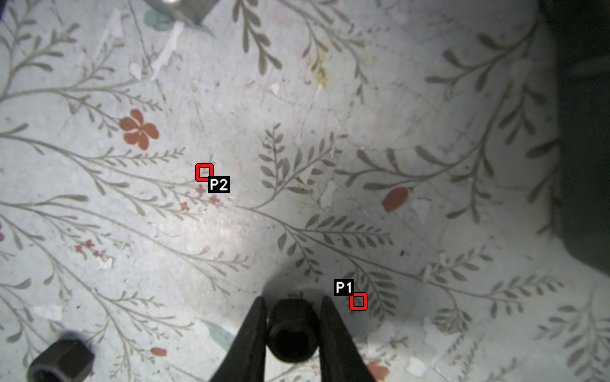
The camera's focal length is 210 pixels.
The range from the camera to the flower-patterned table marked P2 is 85 mm.
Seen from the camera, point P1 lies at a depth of 94 mm.
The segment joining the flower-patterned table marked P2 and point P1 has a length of 83 mm.
